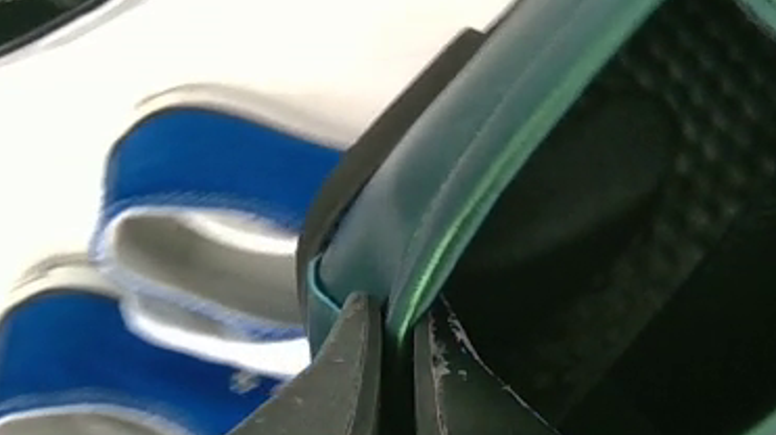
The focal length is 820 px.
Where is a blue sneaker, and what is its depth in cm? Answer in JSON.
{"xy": [216, 172], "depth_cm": 25.5}
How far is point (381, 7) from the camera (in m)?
0.296
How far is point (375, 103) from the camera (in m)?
0.310
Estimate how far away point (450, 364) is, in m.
0.107
